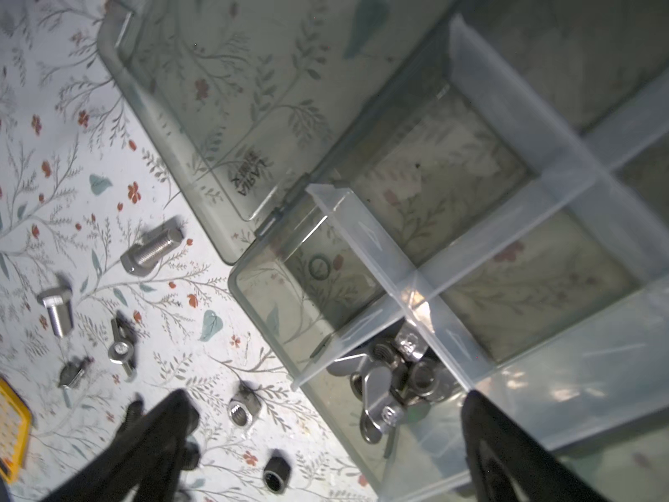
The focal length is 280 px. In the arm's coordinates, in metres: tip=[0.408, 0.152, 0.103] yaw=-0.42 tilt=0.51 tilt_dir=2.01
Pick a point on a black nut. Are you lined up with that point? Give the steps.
Black nut: pixel (276, 474)
Where the gripper would land: (352, 356)
Offset right in the picture ≈ -0.076 m
Offset up in the picture ≈ -0.134 m
Picture right, in the arm's axes = (cos(yaw), sin(yaw)) = (cos(-0.42), sin(-0.42)) = (0.913, -0.408)
Picture up, in the arm's axes = (-sin(yaw), cos(yaw)) = (0.408, 0.913)
Move = offset right · picture right + offset up · picture up = -0.076 · (0.913, -0.408) + (-0.134) · (0.408, 0.913) = (-0.124, -0.091) m
Goal = tip + move = (0.408, 0.152) + (-0.124, -0.091) = (0.284, 0.061) m
Length of the move = √((-0.124)² + (-0.091)²) = 0.154 m
Lined up (within 0.02 m)? 0.154 ≥ 0.02, so no
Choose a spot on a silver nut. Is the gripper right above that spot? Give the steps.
Silver nut: pixel (244, 411)
Where the gripper would land: (352, 356)
Offset right in the picture ≈ -0.105 m
Offset up in the picture ≈ -0.093 m
Picture right, in the arm's axes = (cos(yaw), sin(yaw)) = (cos(-0.42), sin(-0.42)) = (0.913, -0.408)
Picture up, in the arm's axes = (-sin(yaw), cos(yaw)) = (0.408, 0.913)
Move = offset right · picture right + offset up · picture up = -0.105 · (0.913, -0.408) + (-0.093) · (0.408, 0.913) = (-0.134, -0.042) m
Goal = tip + move = (0.408, 0.152) + (-0.134, -0.042) = (0.274, 0.110) m
Length of the move = √((-0.134)² + (-0.042)²) = 0.140 m
Lined up (within 0.02 m)? 0.140 ≥ 0.02, so no
